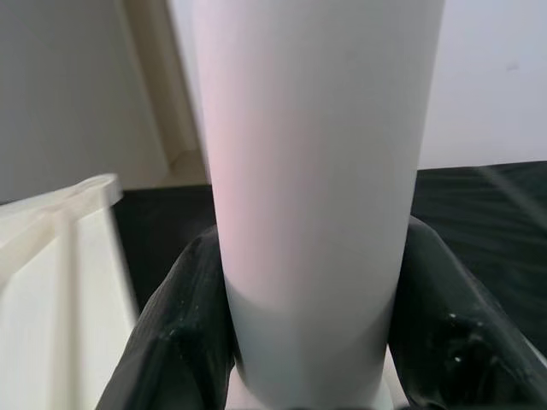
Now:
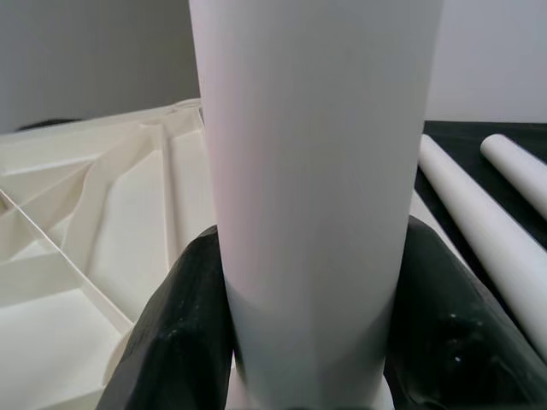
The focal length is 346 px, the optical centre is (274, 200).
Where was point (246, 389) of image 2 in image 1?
moved
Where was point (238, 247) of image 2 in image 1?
moved
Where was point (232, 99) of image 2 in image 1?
moved
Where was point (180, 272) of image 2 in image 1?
on the gripper
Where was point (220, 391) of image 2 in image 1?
on the gripper
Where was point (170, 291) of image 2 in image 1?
on the gripper
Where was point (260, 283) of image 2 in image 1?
moved
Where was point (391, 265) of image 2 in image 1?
on the gripper
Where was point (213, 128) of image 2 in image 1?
moved
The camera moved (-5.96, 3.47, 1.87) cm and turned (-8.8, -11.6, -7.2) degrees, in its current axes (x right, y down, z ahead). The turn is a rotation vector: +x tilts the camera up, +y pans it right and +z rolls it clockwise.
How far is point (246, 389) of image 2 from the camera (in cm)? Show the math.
Same point in image 1: it moved, so can't triangulate
Depth ≈ 7.2 cm
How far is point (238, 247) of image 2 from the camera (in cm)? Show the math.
Same point in image 1: it moved, so can't triangulate
Depth ≈ 6.0 cm
